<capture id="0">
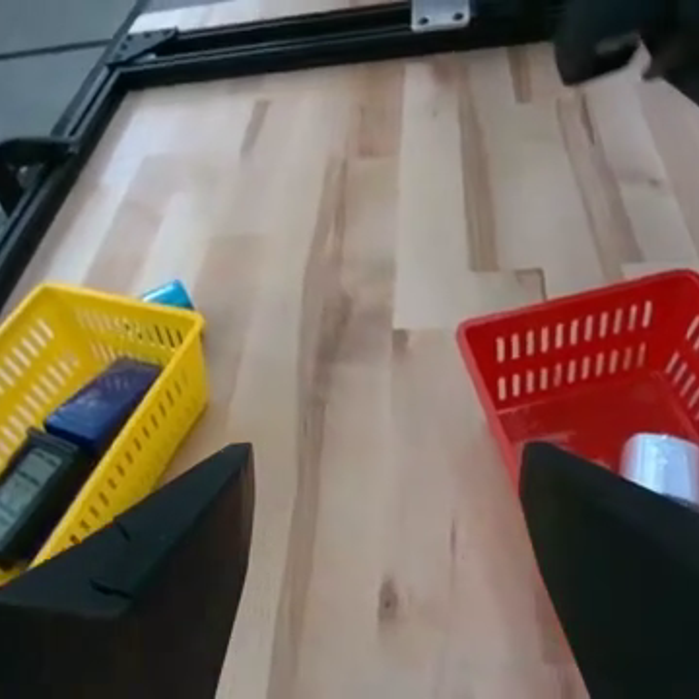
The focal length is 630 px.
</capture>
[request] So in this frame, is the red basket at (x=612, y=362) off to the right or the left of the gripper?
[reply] right
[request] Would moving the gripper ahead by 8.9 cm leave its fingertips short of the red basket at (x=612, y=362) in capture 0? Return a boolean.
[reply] true
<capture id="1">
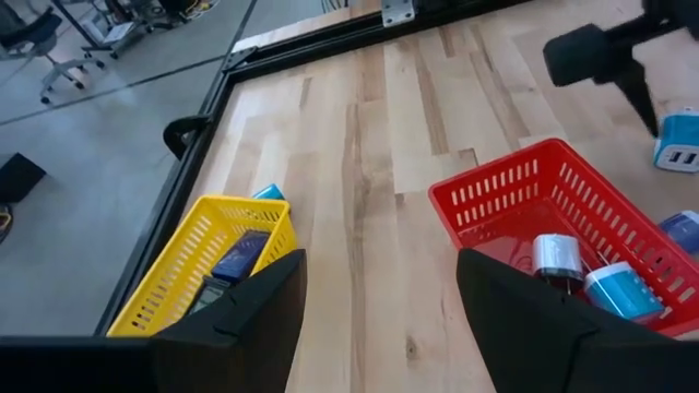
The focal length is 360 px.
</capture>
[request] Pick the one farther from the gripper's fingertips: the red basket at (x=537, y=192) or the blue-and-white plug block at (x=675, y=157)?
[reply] the blue-and-white plug block
